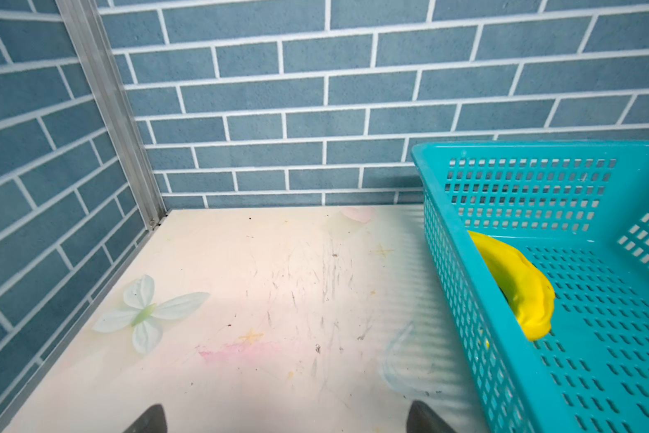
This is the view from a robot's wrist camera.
### What forward distance along the gripper's pointing direction separates the fingertips from the teal basket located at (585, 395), in centimetres?
Roughly 7.6 centimeters

### I need to line up with the yellow banana. How far sideways, in centimetres?
Right by 22.0 centimeters

### what sideways move puts the gripper in line with the teal basket, in centimetres?
Right by 22.6 centimeters

